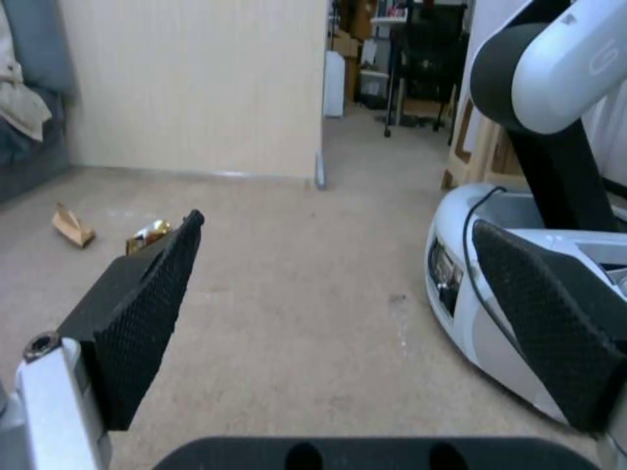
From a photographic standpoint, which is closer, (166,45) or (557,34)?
(557,34)

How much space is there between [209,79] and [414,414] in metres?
1.286

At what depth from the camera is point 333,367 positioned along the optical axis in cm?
64.2

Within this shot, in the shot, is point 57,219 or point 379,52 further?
point 379,52

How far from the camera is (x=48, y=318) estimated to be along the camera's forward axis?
707mm

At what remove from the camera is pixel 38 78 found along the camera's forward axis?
124.4cm

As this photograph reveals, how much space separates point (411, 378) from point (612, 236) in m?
0.410

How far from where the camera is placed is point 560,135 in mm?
585

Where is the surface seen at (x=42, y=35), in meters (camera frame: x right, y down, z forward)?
(-1.045, -0.584, 1.224)

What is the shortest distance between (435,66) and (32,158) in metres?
2.718

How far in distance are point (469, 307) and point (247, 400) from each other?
17.15 inches

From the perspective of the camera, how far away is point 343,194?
4.608ft

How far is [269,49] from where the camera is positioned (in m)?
1.368

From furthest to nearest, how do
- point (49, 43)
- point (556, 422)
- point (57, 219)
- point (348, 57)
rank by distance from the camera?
1. point (348, 57)
2. point (49, 43)
3. point (57, 219)
4. point (556, 422)

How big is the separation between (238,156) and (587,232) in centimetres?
128.2

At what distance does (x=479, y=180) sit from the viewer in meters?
1.212

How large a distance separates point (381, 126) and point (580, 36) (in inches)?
90.53

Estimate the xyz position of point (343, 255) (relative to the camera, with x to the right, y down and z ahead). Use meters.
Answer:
(0.094, 0.043, 0.994)

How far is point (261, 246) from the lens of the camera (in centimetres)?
100.8

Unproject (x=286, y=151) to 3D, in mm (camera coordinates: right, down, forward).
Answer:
(-127, -299, 1499)

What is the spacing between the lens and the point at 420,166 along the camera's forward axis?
183.9cm

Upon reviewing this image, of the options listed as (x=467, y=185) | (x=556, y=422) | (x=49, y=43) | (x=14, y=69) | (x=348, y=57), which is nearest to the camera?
(x=556, y=422)

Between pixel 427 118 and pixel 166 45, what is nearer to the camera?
pixel 166 45
